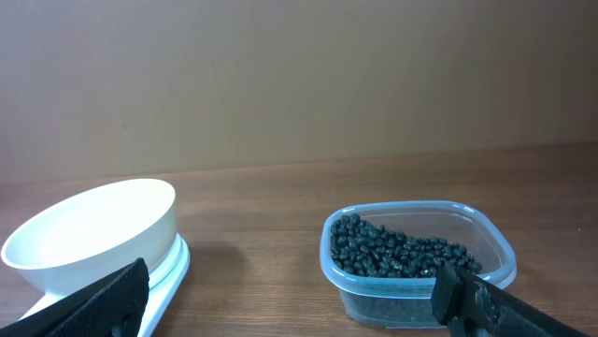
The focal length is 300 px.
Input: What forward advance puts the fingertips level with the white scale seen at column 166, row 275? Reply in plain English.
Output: The gripper's remaining advance to be level with the white scale is 7 inches.
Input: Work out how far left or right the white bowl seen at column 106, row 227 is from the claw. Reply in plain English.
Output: Laterally, the white bowl lies away from the gripper tips by 10 inches to the left.
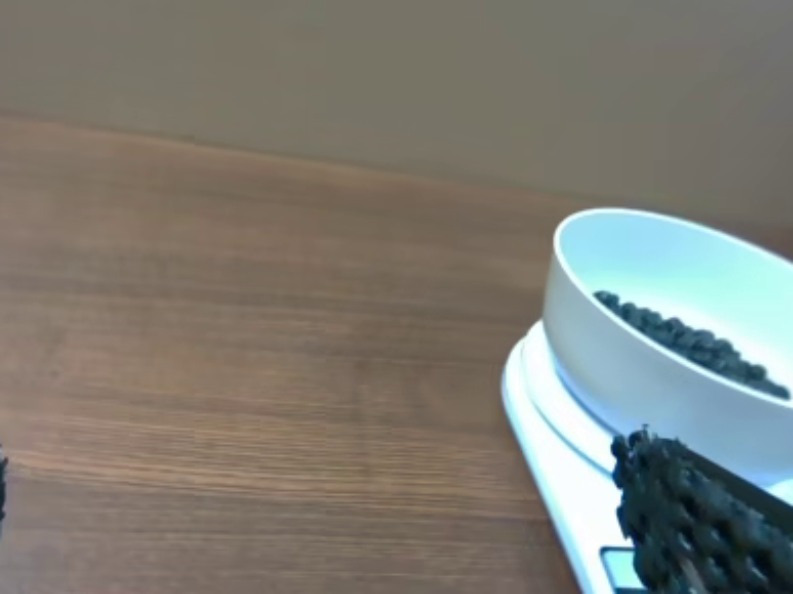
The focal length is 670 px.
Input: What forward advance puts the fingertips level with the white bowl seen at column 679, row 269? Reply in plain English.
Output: The gripper's remaining advance to be level with the white bowl is 11 inches.
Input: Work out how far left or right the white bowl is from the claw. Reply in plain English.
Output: Laterally, the white bowl lies away from the gripper tips by 8 inches to the right.
